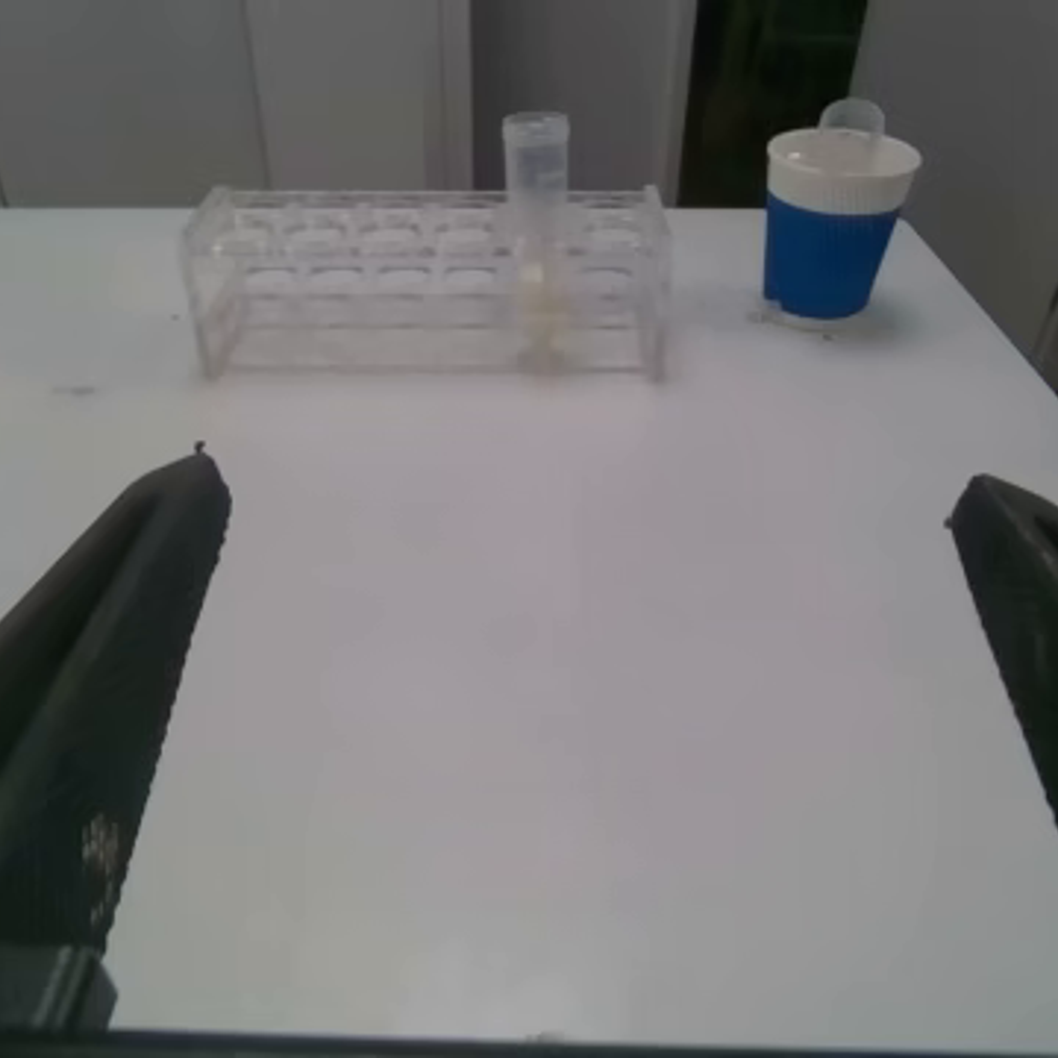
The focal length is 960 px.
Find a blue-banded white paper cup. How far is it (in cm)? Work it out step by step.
Pixel: (841, 171)
Edges: (838, 319), (845, 102)
Apparent span = √((845 − 838)² + (319 − 102)²) = 217 px
Real span ≈ 11.4 cm
Depth = focal length × real span / apparent span = 960 × 11.4 / 217 = 50.4 cm
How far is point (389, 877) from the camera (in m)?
0.28
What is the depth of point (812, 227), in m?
0.50
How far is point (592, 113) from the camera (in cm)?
122.1
